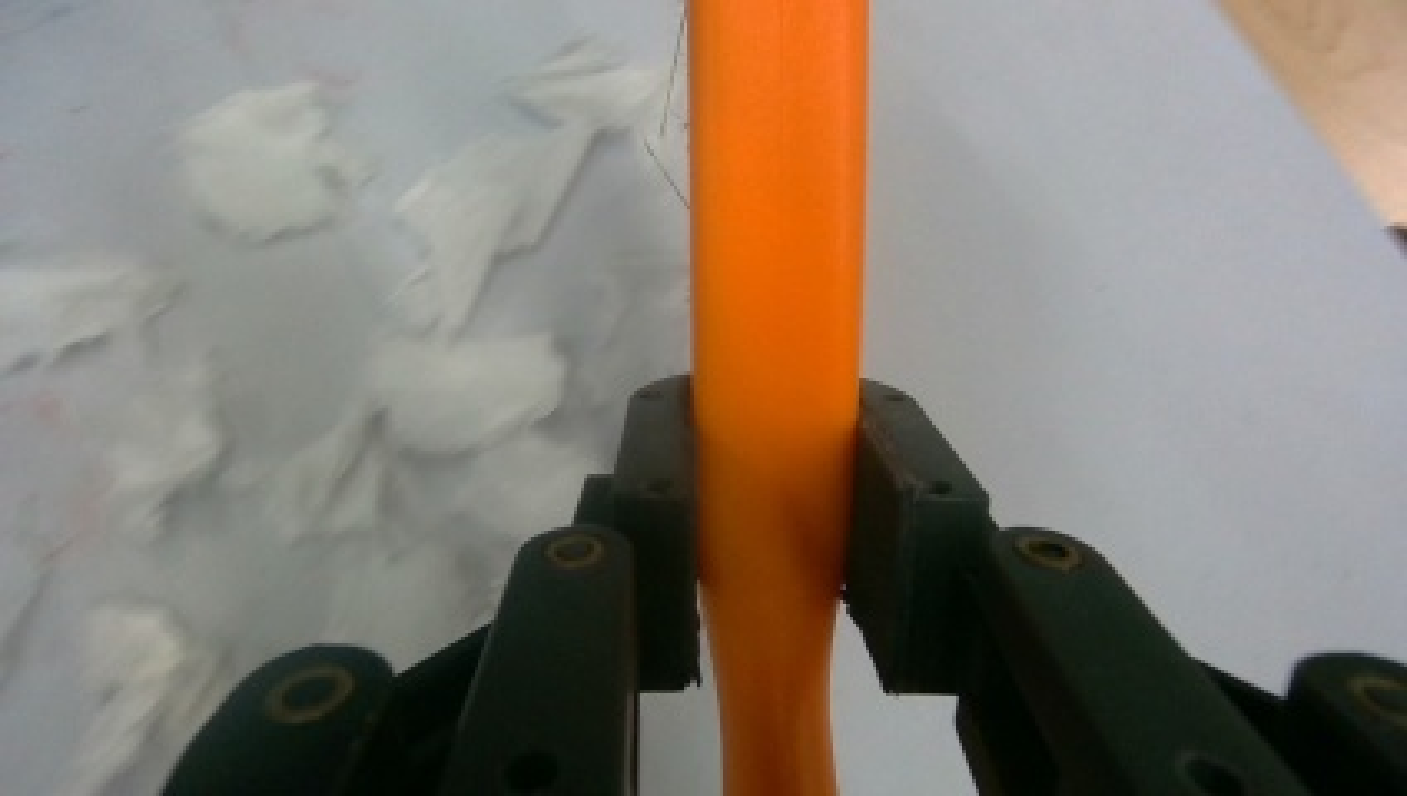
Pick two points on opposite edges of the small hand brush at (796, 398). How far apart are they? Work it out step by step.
Physical size ~ 2.1 cm
Endpoints: (691, 398), (857, 398)
Size in pixels = 857 - 691 = 166 px
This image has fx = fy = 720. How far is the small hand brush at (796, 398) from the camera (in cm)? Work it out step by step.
Distance from the camera = focal length * physical size / size in pixels = 720 * 2.1 / 166 = 9.1 cm
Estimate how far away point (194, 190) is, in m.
0.216
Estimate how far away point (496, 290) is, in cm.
21.5
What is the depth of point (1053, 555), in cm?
7.2
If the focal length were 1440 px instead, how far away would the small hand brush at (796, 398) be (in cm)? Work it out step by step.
Distance from the camera = focal length * physical size / size in pixels = 1440 * 2.1 / 166 = 18.2 cm
